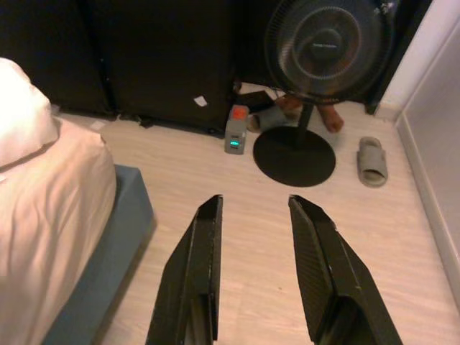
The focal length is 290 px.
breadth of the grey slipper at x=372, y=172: 10cm
